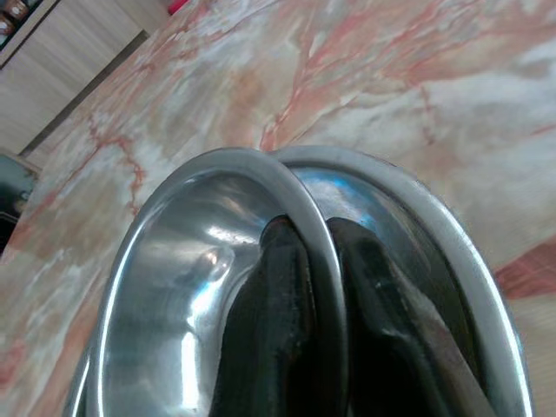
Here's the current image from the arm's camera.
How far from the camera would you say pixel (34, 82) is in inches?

34.3

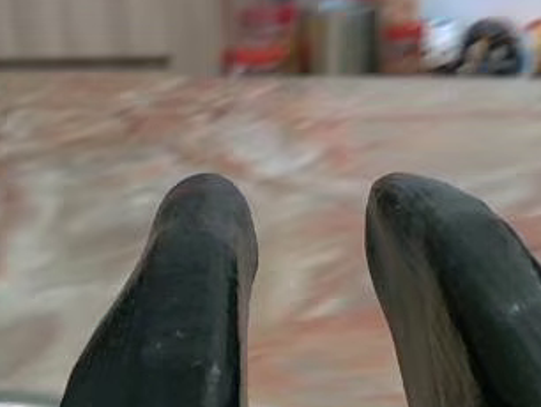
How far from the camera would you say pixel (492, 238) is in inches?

3.1

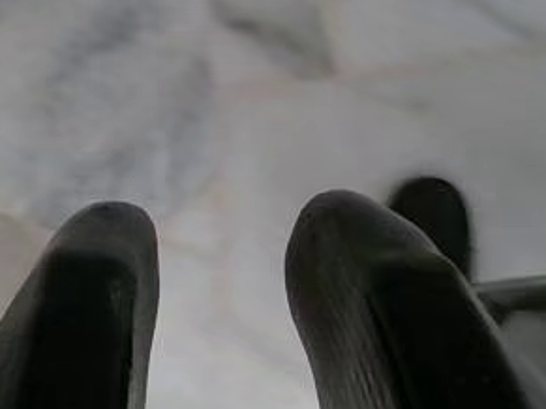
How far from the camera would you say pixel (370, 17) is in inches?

25.7

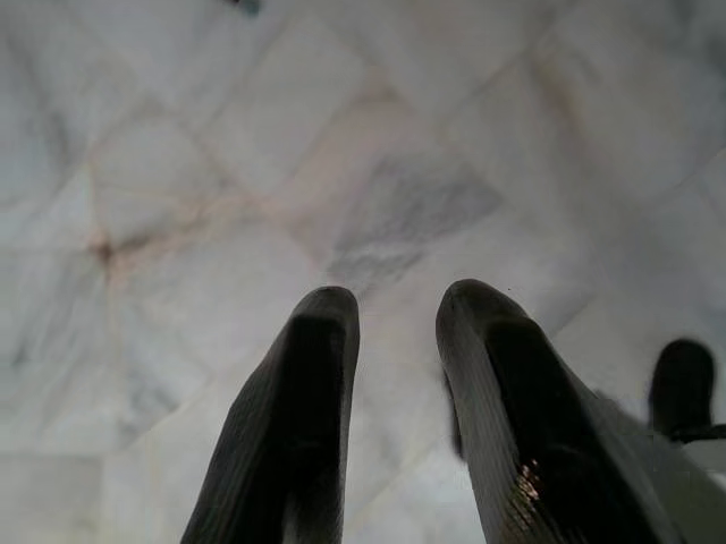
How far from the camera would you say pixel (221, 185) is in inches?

27.3

